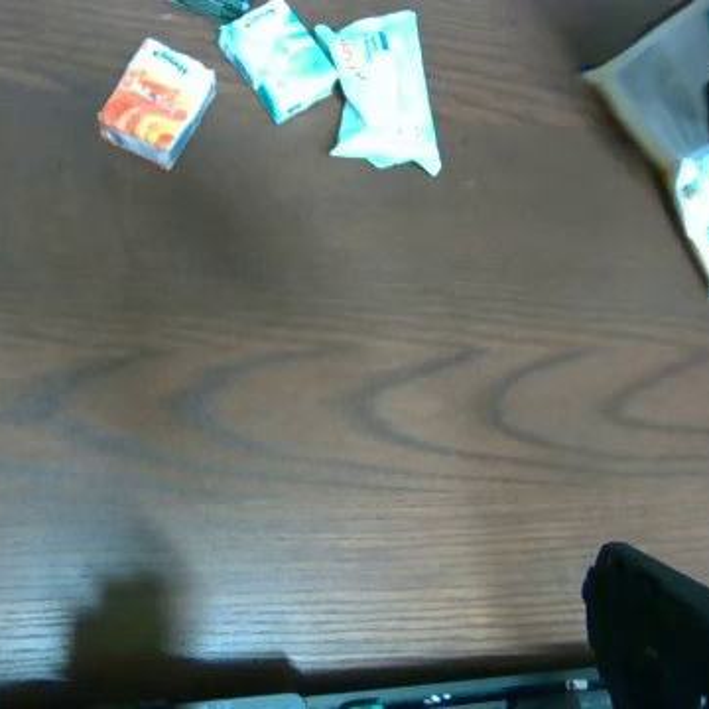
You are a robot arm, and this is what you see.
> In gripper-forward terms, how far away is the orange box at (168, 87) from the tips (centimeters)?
38.5 centimeters
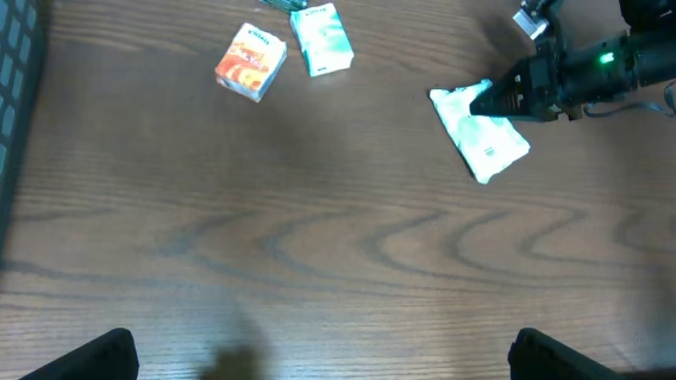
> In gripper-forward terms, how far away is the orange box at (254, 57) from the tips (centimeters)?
38.0 centimeters
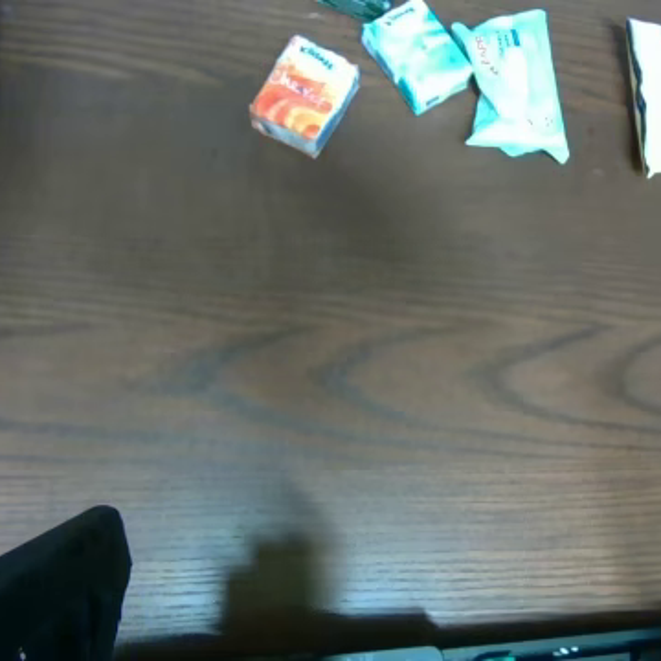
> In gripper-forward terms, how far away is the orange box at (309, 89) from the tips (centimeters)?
38.0 centimeters
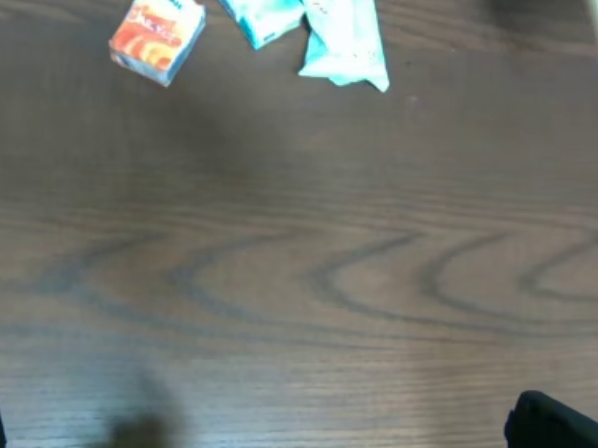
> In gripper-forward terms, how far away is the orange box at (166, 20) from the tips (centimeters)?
38.5 centimeters
